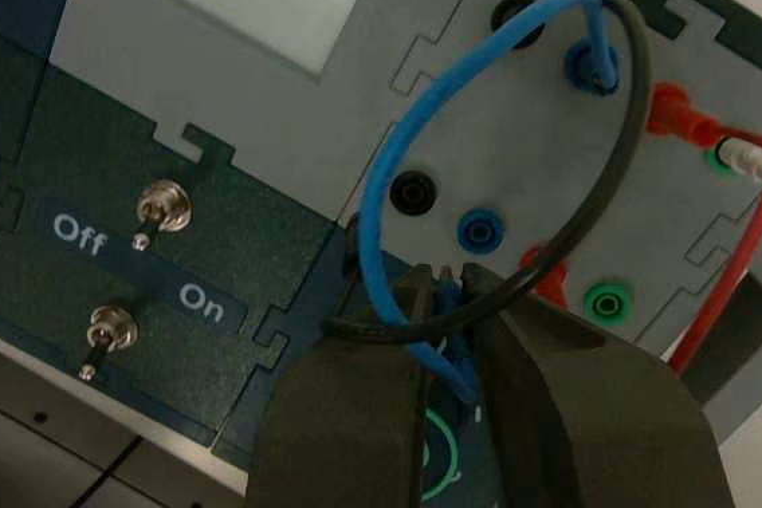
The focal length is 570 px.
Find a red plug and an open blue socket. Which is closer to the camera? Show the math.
Red plug: pixel (683, 118), depth ≈ 13.3 cm
Open blue socket: pixel (479, 231), depth ≈ 17.3 cm
Comparison: 13.3 < 17.3
Closer: red plug
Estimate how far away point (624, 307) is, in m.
0.175
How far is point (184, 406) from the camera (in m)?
0.209
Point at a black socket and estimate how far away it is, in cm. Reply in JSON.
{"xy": [412, 193], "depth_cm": 17.0}
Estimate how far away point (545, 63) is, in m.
0.156
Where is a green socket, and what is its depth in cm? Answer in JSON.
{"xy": [607, 299], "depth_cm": 17.5}
